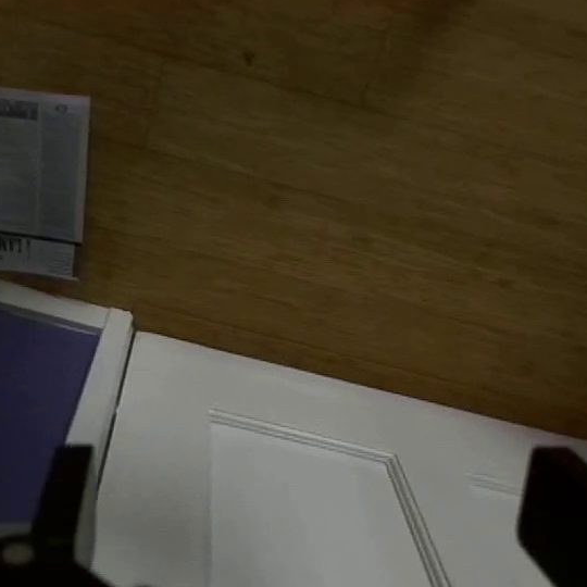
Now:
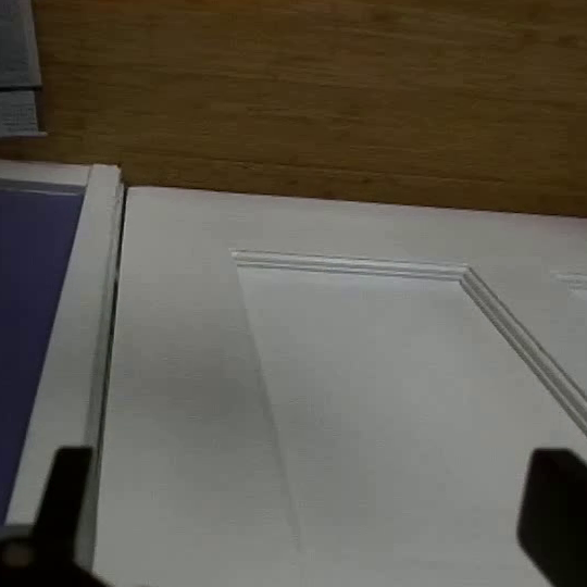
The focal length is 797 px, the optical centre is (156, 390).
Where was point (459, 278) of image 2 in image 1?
[385, 462]
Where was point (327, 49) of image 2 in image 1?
[314, 255]
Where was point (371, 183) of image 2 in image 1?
[335, 362]
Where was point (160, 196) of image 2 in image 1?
[161, 345]
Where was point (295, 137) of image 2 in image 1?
[279, 316]
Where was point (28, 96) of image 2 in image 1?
[70, 248]
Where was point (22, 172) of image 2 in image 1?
[52, 306]
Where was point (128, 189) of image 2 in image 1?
[136, 334]
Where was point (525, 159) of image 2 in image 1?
[462, 366]
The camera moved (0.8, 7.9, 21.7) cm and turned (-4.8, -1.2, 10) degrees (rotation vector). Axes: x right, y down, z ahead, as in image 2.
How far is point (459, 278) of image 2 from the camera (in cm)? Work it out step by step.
Match in image 1: (385, 462)
Lens distortion: small
Corrected for the turn = (385, 462) rotated by (4.8, 1.2, -10) degrees = (406, 353)
Parallax in y = 353 - 278 = 75 px
Pixels from centre = 353 - 390 = -37 px
Depth = (focal length * move down - pixels from centre * move ahead) / parallax = (797 * 7.9 - (-37) * 21.7) / 75 = (6296.3 - (-802.9)) / 75 = 7099.2 / 75 = 94.7 cm
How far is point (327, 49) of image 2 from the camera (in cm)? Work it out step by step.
Match in image 1: (314, 255)
Lens distortion: small
Corrected for the turn = (314, 255) rotated by (4.8, 1.2, -10) degrees = (302, 157)
Parallax in y = 157 - 49 = 108 px
Pixels from centre = 157 - 390 = -233 px
Depth = (focal length * move down - pixels from centre * move ahead) / parallax = (797 * 7.9 - (-233) * 21.7) / 108 = (6296.3 - (-5056.1)) / 108 = 11352.4 / 108 = 105.1 cm
